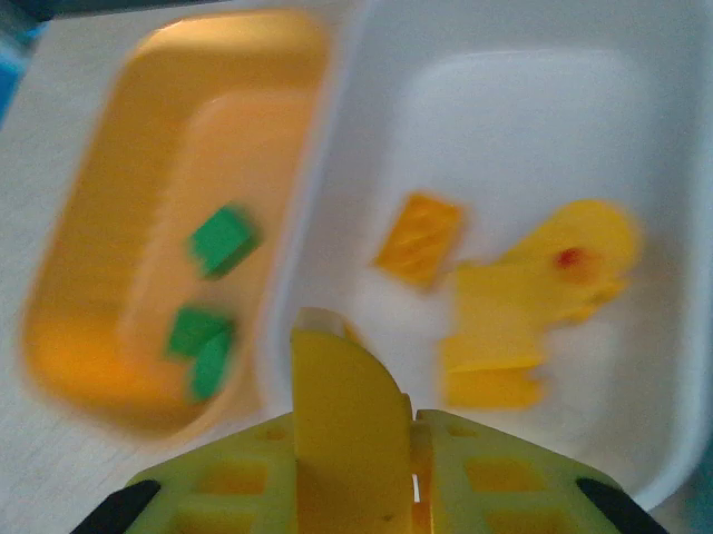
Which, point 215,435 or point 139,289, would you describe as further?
point 139,289

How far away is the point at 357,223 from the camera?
24.0cm

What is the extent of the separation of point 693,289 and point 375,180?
15.6 centimetres

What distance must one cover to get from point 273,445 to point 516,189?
7.80 inches

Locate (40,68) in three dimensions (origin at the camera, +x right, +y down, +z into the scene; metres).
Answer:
(-0.323, -0.207, 0.439)

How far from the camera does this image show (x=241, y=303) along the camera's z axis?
27.4 cm

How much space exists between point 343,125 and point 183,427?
17.0 cm

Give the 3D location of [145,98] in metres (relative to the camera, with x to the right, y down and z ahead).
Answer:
(-0.146, -0.119, 0.296)

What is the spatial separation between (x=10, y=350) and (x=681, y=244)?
1.470ft

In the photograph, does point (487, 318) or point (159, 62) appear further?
point (159, 62)

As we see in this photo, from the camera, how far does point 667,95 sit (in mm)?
190

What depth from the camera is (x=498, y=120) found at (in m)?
0.242

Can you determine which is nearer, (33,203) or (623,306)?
(623,306)

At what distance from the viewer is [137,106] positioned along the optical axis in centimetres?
29.4

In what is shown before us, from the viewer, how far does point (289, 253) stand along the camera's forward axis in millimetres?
197

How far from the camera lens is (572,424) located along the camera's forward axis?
0.195m

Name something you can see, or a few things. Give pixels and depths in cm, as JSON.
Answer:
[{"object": "white tray", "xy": [624, 134], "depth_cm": 21.4}, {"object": "orange tray", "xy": [101, 213], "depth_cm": 28.6}]

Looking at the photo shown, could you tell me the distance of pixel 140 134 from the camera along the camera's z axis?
0.985ft
